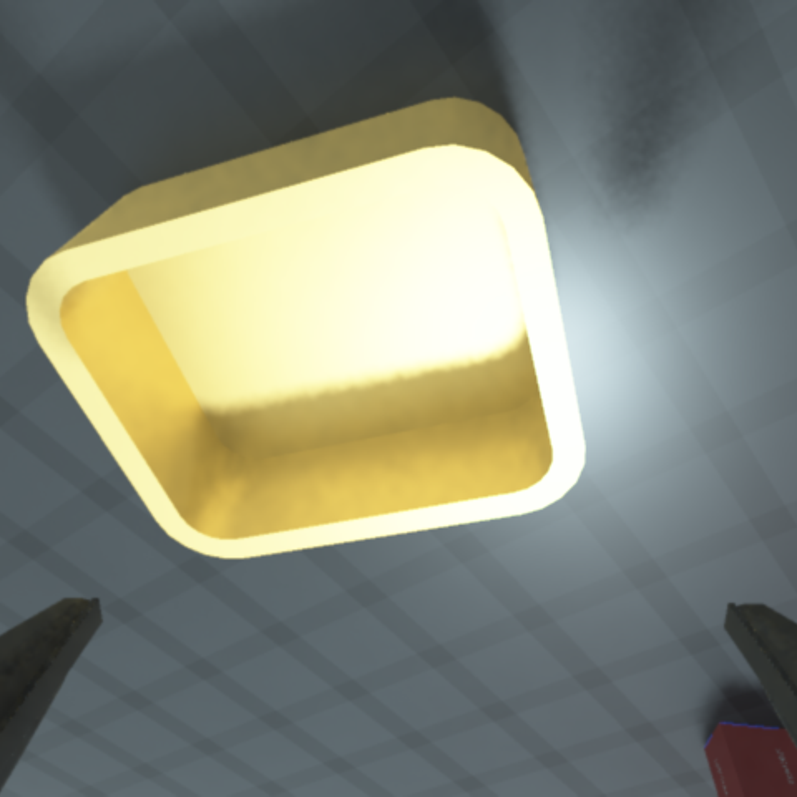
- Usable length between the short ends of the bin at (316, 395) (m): 0.08
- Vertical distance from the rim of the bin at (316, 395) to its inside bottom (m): 0.03
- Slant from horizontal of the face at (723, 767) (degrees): 90
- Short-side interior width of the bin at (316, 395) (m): 0.06
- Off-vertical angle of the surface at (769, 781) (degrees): 0
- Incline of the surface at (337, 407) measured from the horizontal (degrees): 0
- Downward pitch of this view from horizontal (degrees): 55
